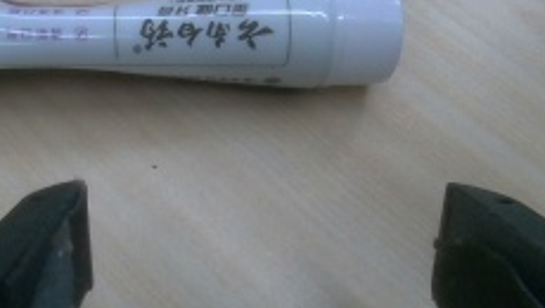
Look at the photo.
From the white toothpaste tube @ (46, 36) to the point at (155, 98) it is thirty-eight millimetres.
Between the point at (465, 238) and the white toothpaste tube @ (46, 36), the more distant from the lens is the white toothpaste tube @ (46, 36).
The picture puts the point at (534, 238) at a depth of seventy-eight millimetres.
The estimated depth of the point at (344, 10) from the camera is one hundred forty millimetres.
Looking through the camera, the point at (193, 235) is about one hundred thirty-three millimetres away.
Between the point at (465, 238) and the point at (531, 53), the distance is one hundred sixteen millimetres.
